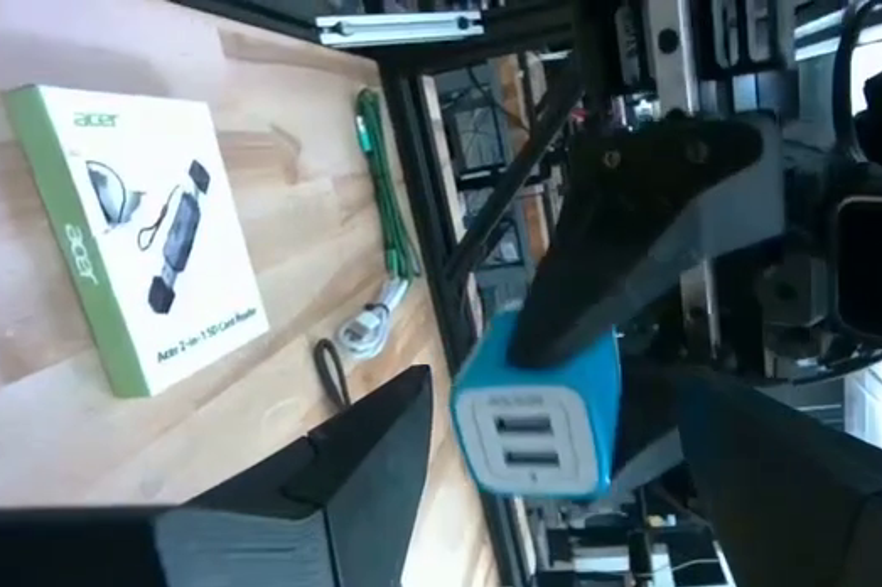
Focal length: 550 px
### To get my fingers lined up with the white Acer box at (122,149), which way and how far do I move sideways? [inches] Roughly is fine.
Left by 6in

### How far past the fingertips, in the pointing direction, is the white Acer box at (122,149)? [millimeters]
About 121mm

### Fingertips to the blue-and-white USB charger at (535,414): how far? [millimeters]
About 8mm

